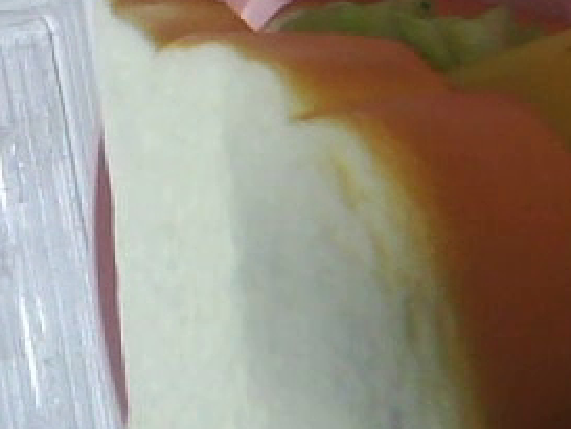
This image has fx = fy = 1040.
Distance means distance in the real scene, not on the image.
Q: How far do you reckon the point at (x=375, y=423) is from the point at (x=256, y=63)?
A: Around 0.041 metres.
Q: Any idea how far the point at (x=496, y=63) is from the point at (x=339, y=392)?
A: Approximately 0.064 metres.
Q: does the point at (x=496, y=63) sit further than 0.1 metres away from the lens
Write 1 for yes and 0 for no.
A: 1
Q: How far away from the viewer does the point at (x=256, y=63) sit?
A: 0.115 metres, roughly.
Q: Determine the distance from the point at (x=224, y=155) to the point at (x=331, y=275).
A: It's about 0.026 metres.
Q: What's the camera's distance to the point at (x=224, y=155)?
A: It's about 0.123 metres away.
